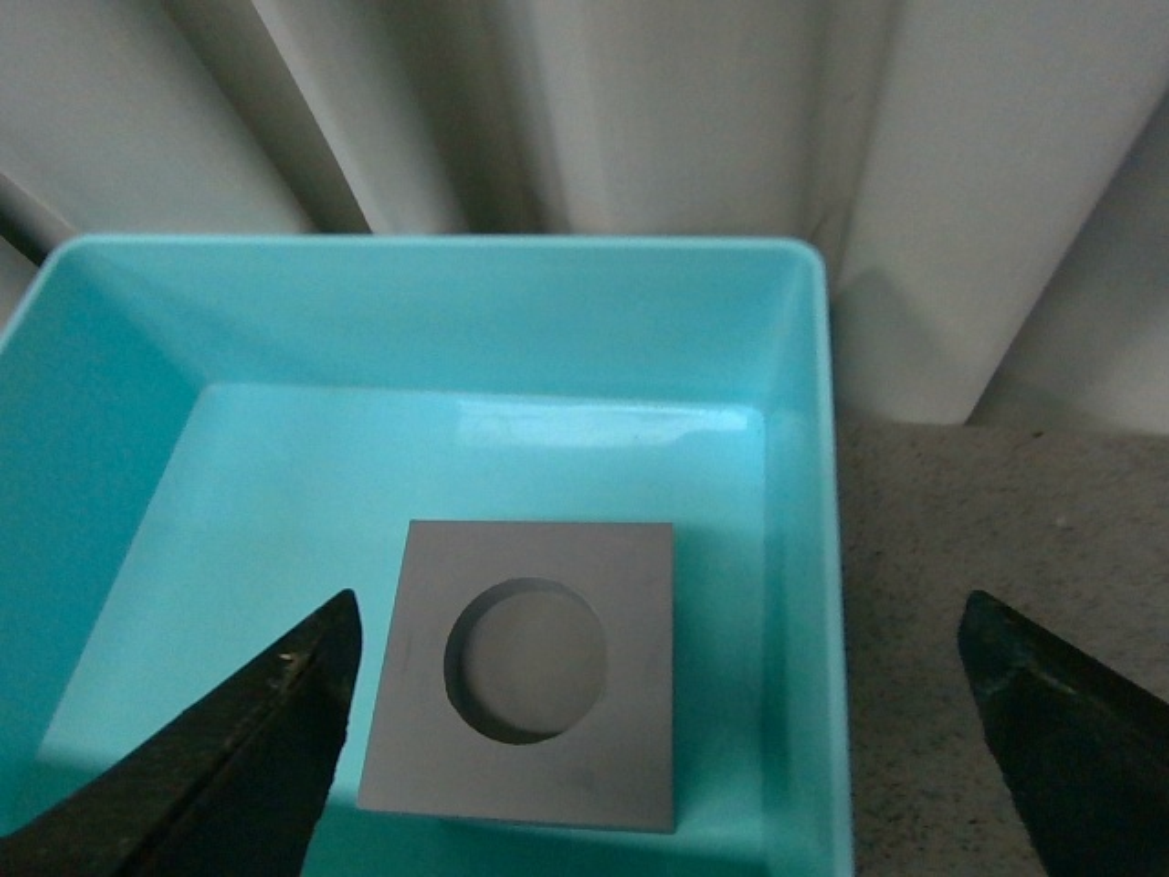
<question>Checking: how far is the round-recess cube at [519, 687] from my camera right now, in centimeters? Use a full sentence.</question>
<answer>The round-recess cube at [519, 687] appears at a camera distance of 22.7 cm.</answer>
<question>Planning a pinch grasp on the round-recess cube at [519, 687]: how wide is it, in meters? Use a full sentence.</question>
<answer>The round-recess cube at [519, 687] is roughly 0.089 m across.</answer>
